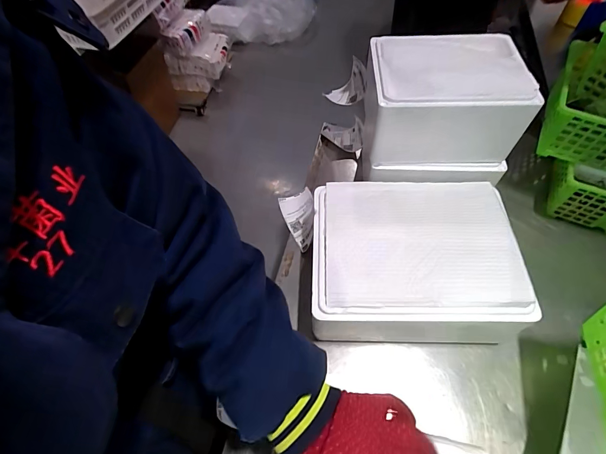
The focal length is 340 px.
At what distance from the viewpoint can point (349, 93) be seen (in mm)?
704

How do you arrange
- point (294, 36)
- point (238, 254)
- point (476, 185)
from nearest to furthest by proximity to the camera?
point (238, 254), point (476, 185), point (294, 36)

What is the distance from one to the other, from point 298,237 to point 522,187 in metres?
0.480

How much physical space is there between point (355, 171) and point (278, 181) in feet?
4.412

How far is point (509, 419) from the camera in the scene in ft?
1.588

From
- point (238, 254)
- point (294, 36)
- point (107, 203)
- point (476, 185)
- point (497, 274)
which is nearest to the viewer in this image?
point (107, 203)

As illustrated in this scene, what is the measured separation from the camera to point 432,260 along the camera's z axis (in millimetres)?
466

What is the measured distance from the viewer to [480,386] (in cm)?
50.8

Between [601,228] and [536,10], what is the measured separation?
900 millimetres

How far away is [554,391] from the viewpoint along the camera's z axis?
50.8 cm

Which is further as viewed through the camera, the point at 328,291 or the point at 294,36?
the point at 294,36

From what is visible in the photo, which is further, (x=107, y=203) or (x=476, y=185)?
(x=476, y=185)

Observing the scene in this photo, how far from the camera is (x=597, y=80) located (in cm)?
50.4

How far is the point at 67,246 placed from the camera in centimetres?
16.9

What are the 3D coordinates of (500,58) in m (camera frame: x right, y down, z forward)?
(0.317, -0.271, 0.548)

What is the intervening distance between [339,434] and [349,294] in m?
0.190

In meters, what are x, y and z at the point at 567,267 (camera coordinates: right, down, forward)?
(0.476, 0.073, 0.612)

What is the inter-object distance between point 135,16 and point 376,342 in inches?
47.09

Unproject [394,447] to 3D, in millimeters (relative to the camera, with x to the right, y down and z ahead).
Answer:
(77, 185, 287)

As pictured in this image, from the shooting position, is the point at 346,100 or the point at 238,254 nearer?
the point at 238,254

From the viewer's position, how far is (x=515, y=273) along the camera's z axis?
0.452m

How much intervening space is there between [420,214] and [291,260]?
244mm

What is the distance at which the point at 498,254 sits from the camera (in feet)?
1.532
